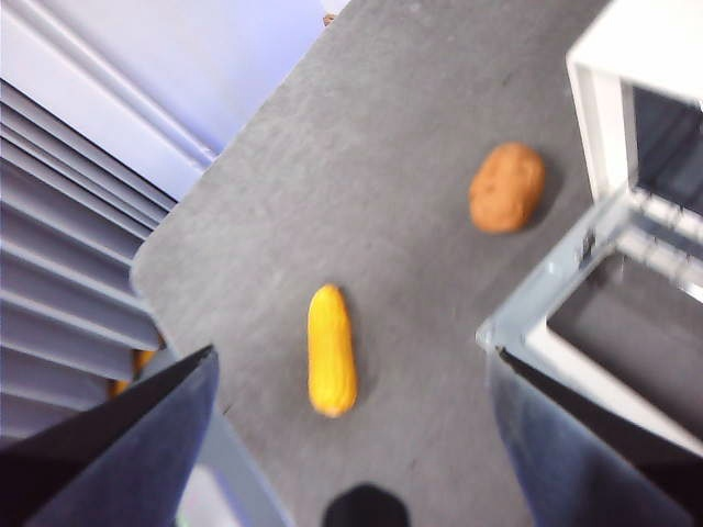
Input: Which direction, left or right, would you tug the orange-brown potato to get it farther from the middle of the image?
Output: Right.
Input: To put the orange-brown potato on the opposite side of the yellow corn cob in the camera's view, should it be moved right or left?
Output: Left.
